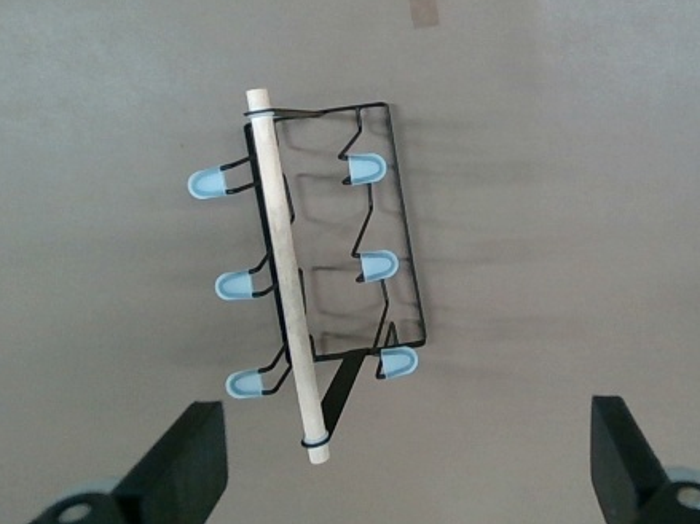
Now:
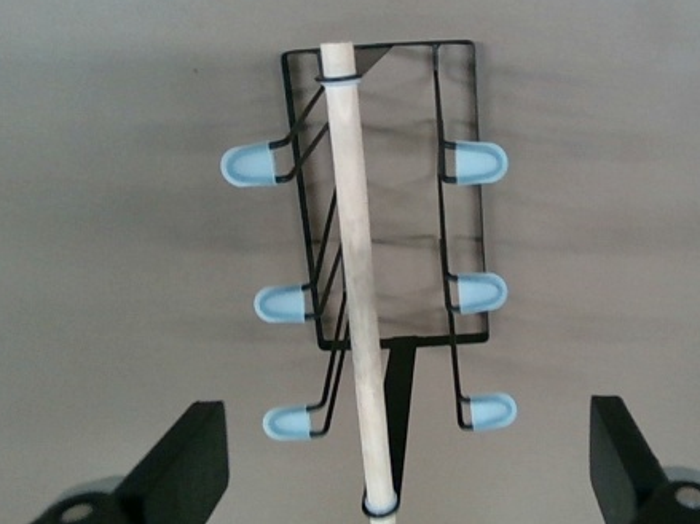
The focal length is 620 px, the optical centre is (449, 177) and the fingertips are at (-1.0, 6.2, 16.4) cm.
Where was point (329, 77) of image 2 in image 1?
[251, 111]
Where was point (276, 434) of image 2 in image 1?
[237, 394]
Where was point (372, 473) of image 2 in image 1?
[305, 411]
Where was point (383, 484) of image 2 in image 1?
[315, 420]
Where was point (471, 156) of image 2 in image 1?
[359, 163]
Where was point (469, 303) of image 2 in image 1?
[371, 274]
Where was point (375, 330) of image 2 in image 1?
[298, 291]
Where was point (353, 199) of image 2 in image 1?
[273, 192]
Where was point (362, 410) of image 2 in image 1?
[293, 356]
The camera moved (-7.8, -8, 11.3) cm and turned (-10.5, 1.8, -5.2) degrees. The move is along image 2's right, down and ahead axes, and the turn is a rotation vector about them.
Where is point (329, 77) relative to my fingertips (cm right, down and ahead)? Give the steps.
In image 1: (251, 111)
Lens distortion: small
Corrected for the turn = (251, 111) rotated by (10.5, -1.8, 5.2) degrees = (233, -29)
Parallax in y = -29 − 77 = -106 px
Pixels from centre = -29 − 177 = -206 px
Depth = (focal length × move down − pixels from centre × move ahead) / parallax = (620 × (-8) − (-206) × 11.3) / (-106) = (-4960 − (-2327.8)) / (-106) = -2632.2 / (-106) = 24.8 cm
Right of the camera = (x − centre x) × depth / focal length = (329 − 449) × 24.8 / 620 = -4.8 cm
Down from the camera = (y − centre y) × depth / focal length = (77 − 177) × 24.8 / 620 = -4.0 cm
Offset = (right, down, depth) − fingertips = (-4.8, -4.0, 24.8) − (-1.0, 6.2, 16.4) = (-3.8, -10.2, 8.4) cm
If I closed now, would that point be between the fingertips? no
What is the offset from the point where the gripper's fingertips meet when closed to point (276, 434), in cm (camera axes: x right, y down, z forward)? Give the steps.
In image 1: (237, 394)
Lens distortion: small
Corrected for the turn = (237, 394) rotated by (10.5, -1.8, 5.2) degrees = (211, 255)
Parallax in y = 255 − 434 = -179 px
Pixels from centre = 255 − 177 = 78 px
Depth = (focal length × move down − pixels from centre × move ahead) / parallax = (620 × (-8) − 78 × 11.3) / (-179) = (-4960 − 881.4) / (-179) = -5841.4 / (-179) = 32.6 cm
Right of the camera = (x − centre x) × depth / focal length = (276 − 449) × 32.6 / 620 = -9.1 cm
Down from the camera = (y − centre y) × depth / focal length = (434 − 177) × 32.6 / 620 = 13.5 cm
Offset = (right, down, depth) − fingertips = (-9.1, 13.5, 32.6) − (-1.0, 6.2, 16.4) = (-8.1, 7.3, 16.2) cm
If I closed now, would that point be between the fingertips? no
